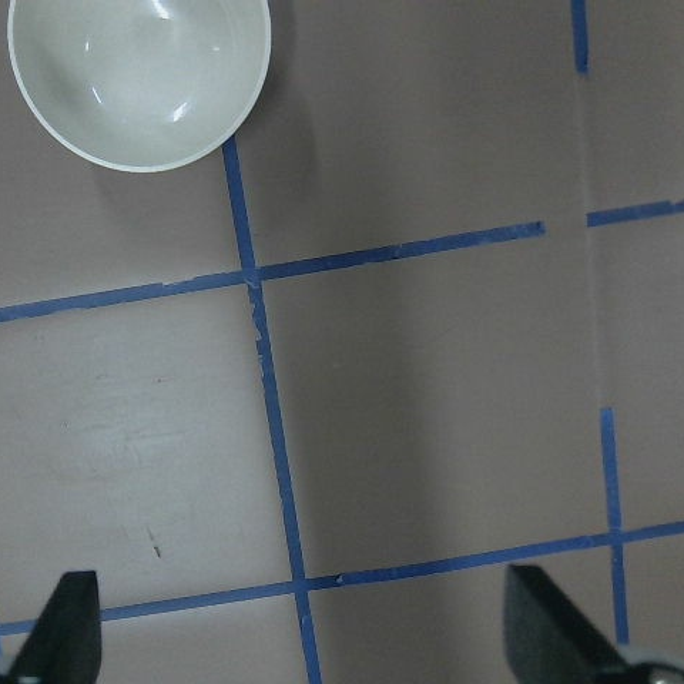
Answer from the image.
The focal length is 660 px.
Fingertips to the bowl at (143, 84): how far?
It's 14.9 in.
